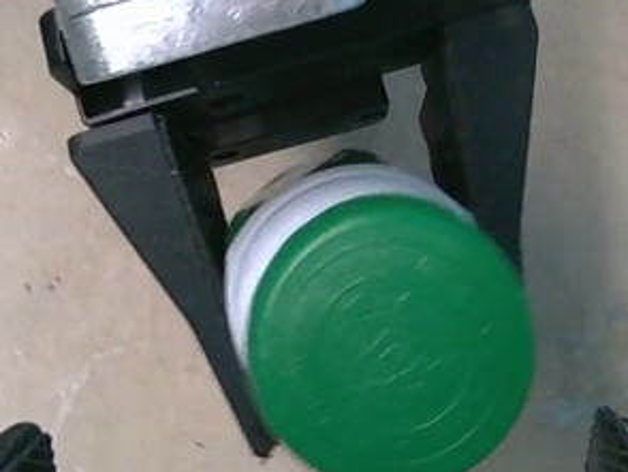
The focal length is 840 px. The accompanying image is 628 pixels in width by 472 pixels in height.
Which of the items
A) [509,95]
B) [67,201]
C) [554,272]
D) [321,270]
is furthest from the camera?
[554,272]

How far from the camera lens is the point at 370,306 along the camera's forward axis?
0.372ft

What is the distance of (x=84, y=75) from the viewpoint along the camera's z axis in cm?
11.3

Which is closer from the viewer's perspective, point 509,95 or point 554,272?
point 509,95

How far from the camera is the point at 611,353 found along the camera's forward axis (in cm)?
37.2

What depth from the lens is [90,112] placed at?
179 mm

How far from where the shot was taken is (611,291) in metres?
0.380

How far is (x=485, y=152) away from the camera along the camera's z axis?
0.172 meters

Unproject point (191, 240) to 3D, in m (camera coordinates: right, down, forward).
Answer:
(-0.025, 0.001, 0.172)

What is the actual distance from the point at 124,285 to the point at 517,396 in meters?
0.249

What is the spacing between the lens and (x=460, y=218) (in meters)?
0.117

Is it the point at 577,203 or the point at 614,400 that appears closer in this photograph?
the point at 614,400

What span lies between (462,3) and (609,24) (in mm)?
291

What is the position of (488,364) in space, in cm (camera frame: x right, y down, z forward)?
(2.3, 1.7, 11.4)

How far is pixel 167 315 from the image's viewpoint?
0.341m

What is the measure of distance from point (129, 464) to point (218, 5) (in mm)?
249

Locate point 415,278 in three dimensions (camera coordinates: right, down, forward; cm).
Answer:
(1.4, 0.6, 11.3)

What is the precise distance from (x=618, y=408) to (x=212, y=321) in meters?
0.248

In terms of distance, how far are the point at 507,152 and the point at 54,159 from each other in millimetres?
234

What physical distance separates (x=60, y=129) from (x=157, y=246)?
204mm

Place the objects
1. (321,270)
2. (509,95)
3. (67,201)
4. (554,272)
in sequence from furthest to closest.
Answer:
(554,272) > (67,201) > (509,95) > (321,270)

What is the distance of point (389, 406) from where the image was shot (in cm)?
11.4

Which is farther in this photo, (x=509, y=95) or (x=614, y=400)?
(x=614, y=400)
